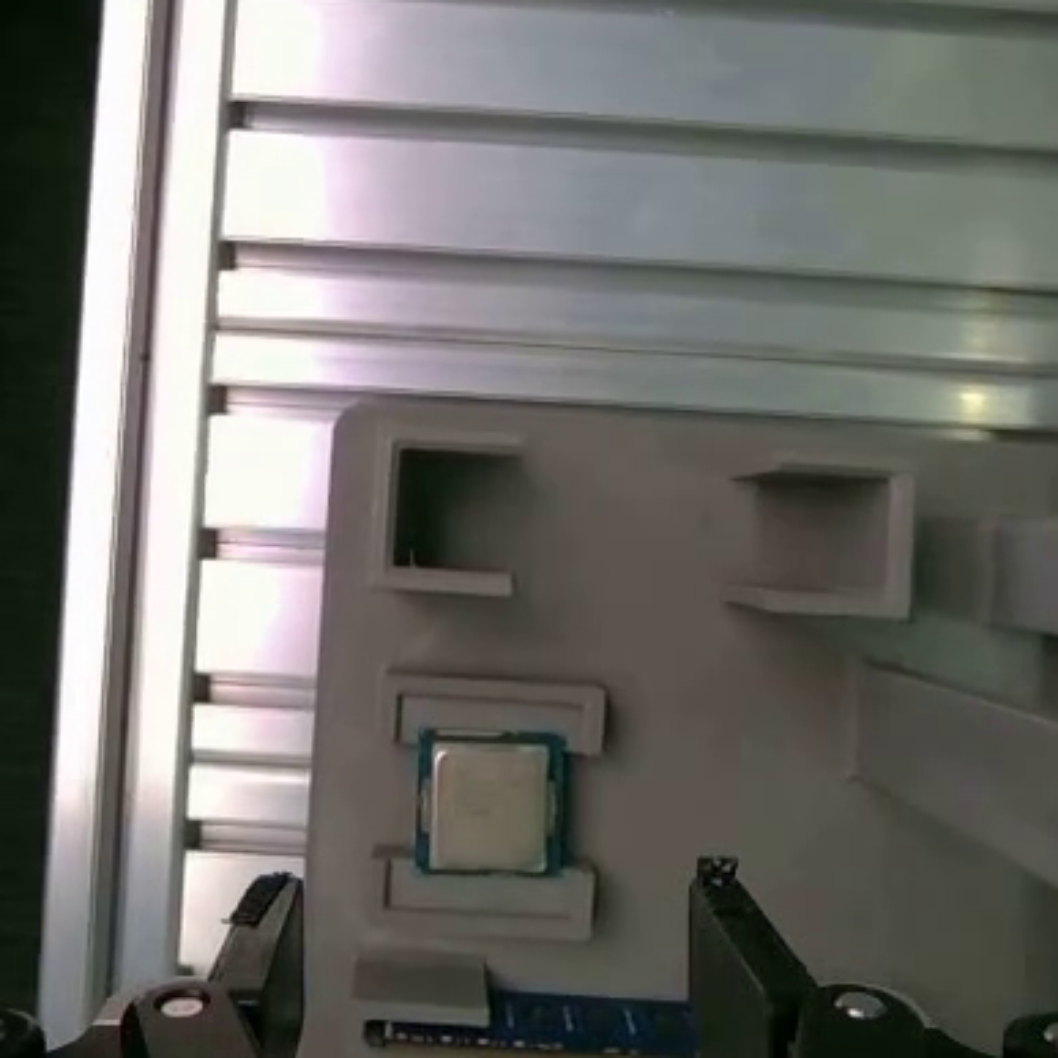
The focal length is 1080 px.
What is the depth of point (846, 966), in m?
0.286
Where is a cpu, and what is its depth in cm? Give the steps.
Pixel: (490, 802)
Endpoints: (418, 801), (565, 805)
Span in pixels = √((565 - 418)² + (805 - 801)²) = 147 px
Actual span ≈ 3.8 cm
Distance = focal length × actual span / span in pixels = 1080 × 3.8 / 147 = 27.9 cm
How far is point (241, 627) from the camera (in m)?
0.295
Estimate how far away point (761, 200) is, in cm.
29.9
